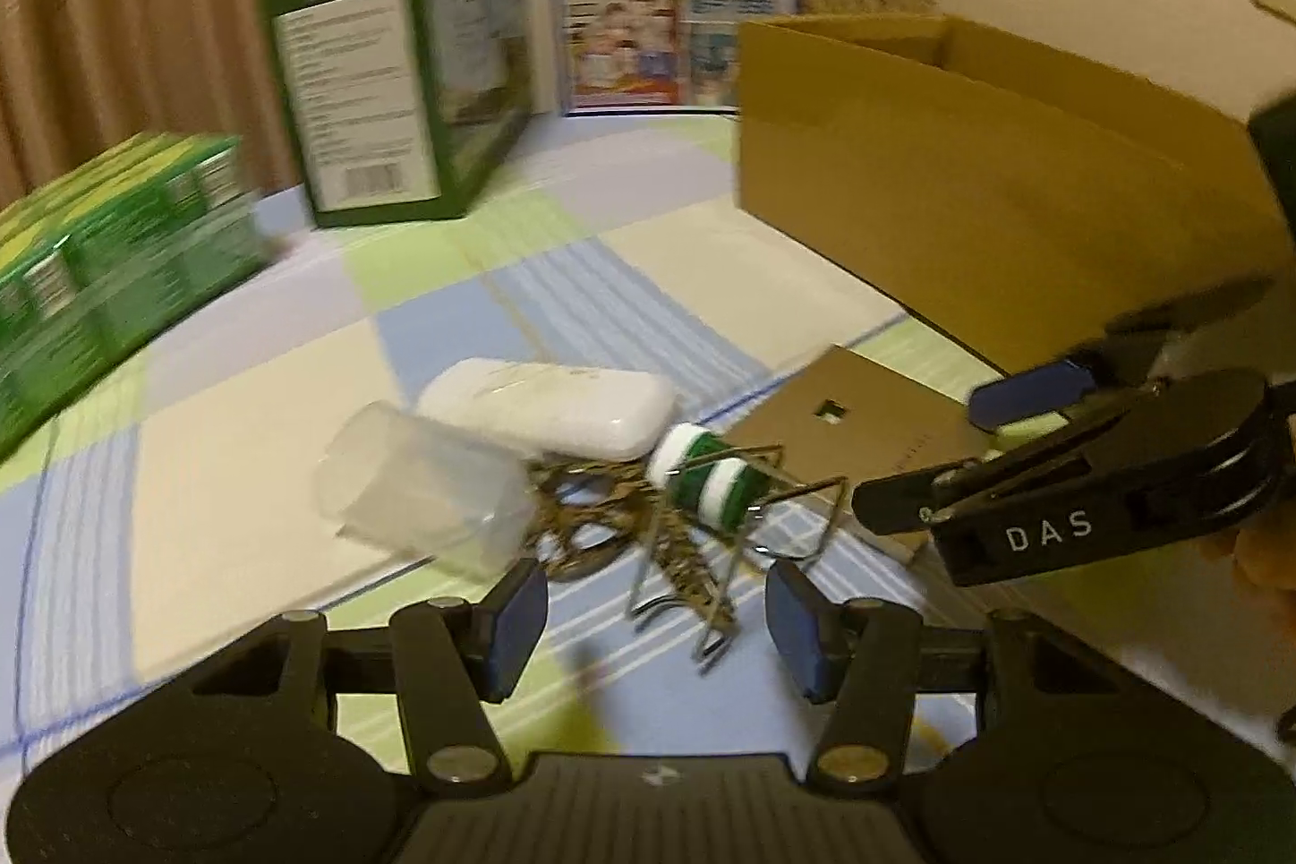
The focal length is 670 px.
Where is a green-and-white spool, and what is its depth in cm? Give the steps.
Position in the image: (713, 492)
Edge pixels: (658, 442), (747, 508)
Apparent span = √((747 - 658)² + (508 - 442)²) = 111 px
Actual span ≈ 3.7 cm
Depth = focal length × actual span / apparent span = 670 × 3.7 / 111 = 22.3 cm
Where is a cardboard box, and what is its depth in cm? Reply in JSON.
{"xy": [400, 36], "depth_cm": 34.6}
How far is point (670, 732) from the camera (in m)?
0.174
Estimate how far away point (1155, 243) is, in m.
0.194
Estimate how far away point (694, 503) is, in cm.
21.7
